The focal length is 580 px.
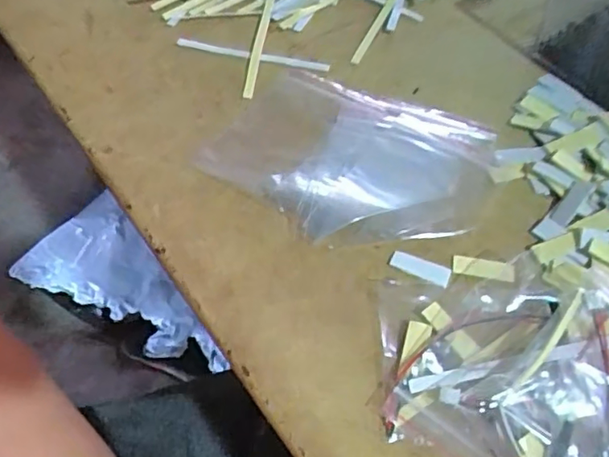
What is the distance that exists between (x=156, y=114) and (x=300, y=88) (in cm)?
8.7

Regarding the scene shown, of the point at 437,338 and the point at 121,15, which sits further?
the point at 121,15

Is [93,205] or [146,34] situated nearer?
[146,34]

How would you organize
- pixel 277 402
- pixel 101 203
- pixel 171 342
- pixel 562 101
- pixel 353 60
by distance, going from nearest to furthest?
pixel 277 402 < pixel 562 101 < pixel 353 60 < pixel 171 342 < pixel 101 203

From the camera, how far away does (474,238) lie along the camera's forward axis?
281 millimetres

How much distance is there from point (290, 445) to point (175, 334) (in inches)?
33.12

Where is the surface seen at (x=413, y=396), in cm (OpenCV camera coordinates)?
(4.3, 6.7, 23.1)

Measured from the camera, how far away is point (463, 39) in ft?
1.249

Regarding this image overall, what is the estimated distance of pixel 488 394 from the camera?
23.0cm

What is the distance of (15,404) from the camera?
29.6 centimetres

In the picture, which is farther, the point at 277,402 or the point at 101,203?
the point at 101,203

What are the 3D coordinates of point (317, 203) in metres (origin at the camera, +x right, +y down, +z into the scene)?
(0.006, -0.013, 0.288)

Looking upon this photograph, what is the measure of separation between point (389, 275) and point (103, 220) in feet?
3.169

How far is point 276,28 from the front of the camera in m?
0.383

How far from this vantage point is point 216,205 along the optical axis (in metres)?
0.295

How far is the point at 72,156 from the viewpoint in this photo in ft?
4.149

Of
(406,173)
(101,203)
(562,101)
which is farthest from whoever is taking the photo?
(101,203)

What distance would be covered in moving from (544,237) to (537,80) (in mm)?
113

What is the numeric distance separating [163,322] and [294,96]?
30.68 inches

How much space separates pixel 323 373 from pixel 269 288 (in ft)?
0.157

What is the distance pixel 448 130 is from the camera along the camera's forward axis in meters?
0.320

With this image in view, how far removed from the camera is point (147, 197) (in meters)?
0.302

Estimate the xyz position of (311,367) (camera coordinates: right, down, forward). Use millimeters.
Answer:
(3, 58, 241)
